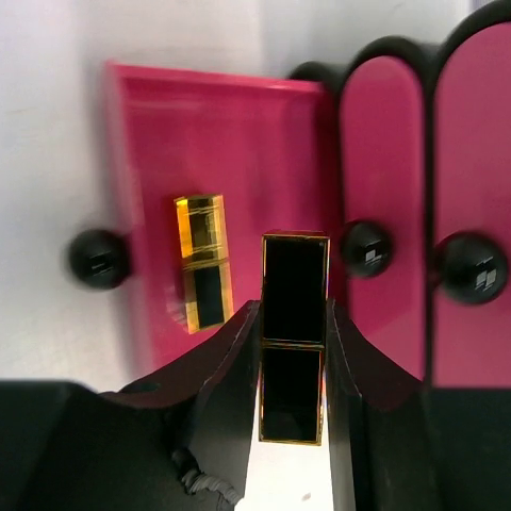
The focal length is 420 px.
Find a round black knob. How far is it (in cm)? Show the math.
Position in the image: (98, 259)
Edge pixels: (92, 228), (107, 288)
Size in the image = √((107 − 92)² + (288 − 228)²) = 62 px
True size ≈ 2.9 cm
Distance from the camera = focal length × true size / size in the image = 420 × 2.9 / 62 = 19.6 cm
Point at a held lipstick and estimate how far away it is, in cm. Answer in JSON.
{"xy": [295, 279], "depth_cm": 13.8}
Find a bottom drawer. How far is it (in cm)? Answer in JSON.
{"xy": [243, 128], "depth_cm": 24.4}
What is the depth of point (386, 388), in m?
0.073
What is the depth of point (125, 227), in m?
0.223
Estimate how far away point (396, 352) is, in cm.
21.9
